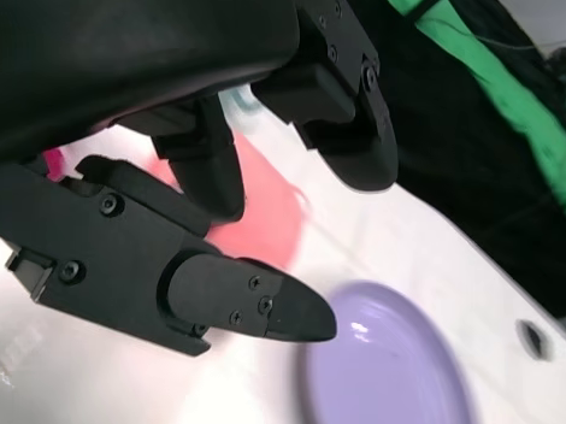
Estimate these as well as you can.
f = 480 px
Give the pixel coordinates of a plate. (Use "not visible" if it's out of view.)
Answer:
(391, 388)
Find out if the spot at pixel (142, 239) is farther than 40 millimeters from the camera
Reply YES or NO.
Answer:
YES
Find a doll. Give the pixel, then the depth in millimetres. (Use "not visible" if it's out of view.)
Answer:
not visible
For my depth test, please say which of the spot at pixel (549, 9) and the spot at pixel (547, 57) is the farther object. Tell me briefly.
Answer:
The spot at pixel (549, 9) is the farther one.
